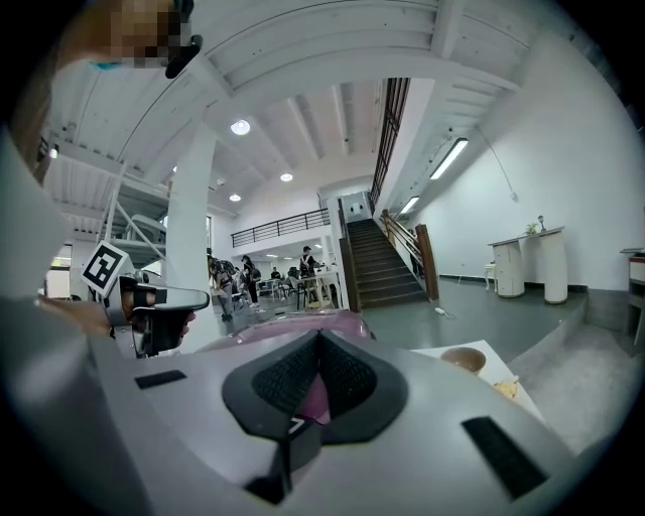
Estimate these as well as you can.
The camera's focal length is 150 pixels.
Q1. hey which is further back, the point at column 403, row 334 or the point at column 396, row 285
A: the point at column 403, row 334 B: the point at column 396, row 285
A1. B

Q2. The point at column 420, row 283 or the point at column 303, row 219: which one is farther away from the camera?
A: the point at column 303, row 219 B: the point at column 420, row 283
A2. A

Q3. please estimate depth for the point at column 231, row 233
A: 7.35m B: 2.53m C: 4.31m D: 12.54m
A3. A

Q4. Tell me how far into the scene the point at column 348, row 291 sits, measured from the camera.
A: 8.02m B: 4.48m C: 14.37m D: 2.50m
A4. D

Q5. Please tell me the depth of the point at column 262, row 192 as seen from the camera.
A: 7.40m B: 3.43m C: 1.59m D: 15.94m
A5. A

